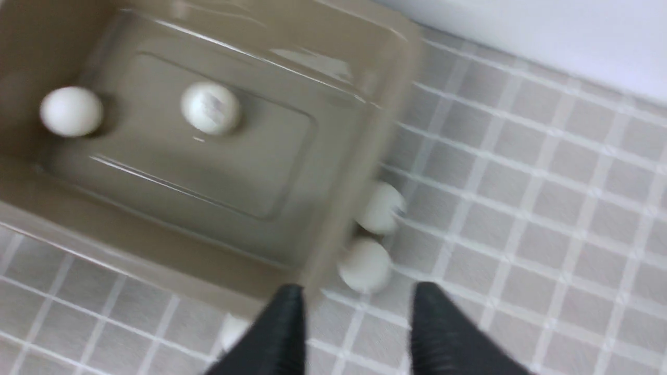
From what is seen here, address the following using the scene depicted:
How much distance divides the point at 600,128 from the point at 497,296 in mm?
168

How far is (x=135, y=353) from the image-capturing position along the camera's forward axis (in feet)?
1.229

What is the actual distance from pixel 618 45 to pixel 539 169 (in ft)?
0.355

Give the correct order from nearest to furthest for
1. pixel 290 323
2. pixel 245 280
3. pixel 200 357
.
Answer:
pixel 290 323, pixel 245 280, pixel 200 357

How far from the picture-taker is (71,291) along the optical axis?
15.06 inches

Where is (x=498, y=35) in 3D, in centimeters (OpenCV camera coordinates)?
(12.9, -13.4, 39.5)

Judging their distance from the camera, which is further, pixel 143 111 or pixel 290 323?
pixel 143 111

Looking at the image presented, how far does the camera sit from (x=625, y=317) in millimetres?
378

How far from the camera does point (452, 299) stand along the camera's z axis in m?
0.103

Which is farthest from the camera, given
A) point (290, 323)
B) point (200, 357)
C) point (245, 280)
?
point (200, 357)

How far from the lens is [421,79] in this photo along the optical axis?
0.410 m

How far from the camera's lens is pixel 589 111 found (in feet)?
1.330

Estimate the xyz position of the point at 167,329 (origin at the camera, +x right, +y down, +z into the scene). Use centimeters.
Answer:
(-14.0, 10.7, 37.7)

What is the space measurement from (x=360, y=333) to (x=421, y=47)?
0.221 meters

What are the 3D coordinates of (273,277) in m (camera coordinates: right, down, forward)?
(-0.055, 0.064, 0.371)

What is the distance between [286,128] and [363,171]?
0.394 ft

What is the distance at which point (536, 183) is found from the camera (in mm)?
395

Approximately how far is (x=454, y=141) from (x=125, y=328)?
12.15 inches

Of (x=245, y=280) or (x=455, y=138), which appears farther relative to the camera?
(x=455, y=138)

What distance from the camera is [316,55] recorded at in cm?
38.5

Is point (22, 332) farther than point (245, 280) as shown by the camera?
Yes

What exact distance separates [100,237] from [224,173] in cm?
11.5

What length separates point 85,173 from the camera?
0.396 m
